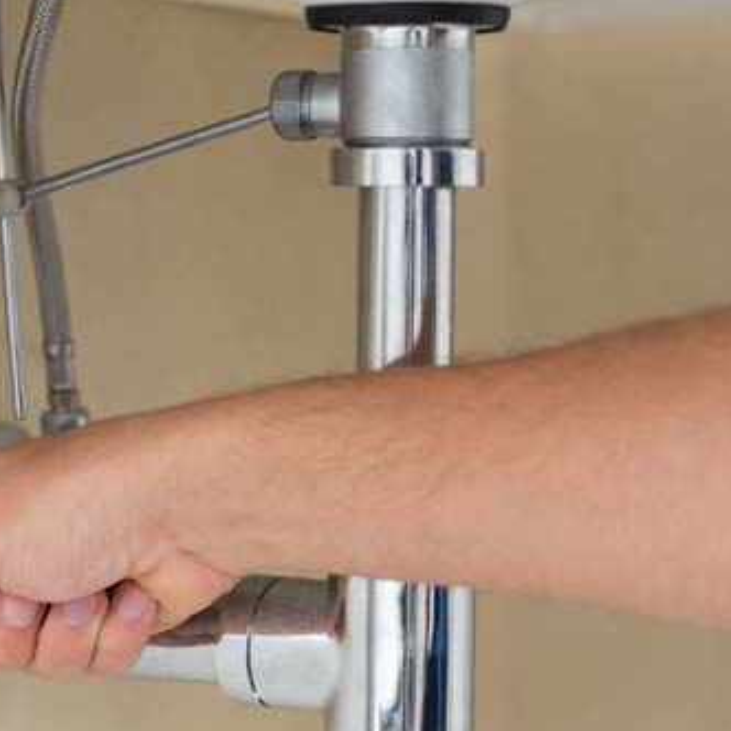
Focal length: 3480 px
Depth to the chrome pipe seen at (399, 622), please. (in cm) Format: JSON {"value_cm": 112.1}
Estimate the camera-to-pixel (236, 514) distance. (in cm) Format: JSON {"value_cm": 101.4}
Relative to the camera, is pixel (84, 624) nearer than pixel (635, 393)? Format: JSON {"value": false}
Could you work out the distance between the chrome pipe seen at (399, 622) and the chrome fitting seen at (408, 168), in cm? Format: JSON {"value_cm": 14.5}
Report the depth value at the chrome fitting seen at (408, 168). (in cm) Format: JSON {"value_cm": 110.2}
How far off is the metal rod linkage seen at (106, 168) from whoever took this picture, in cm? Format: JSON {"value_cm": 113.4}
